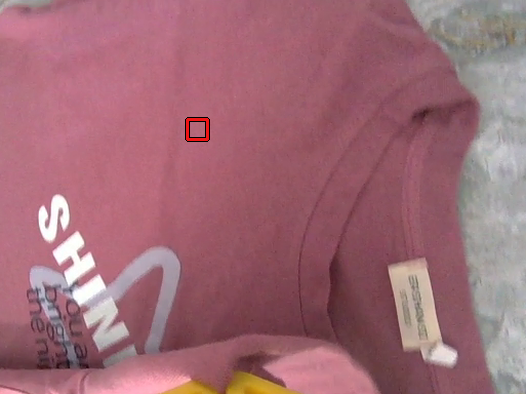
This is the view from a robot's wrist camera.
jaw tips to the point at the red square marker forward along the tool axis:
17cm
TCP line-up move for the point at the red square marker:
left 1cm; up 3cm
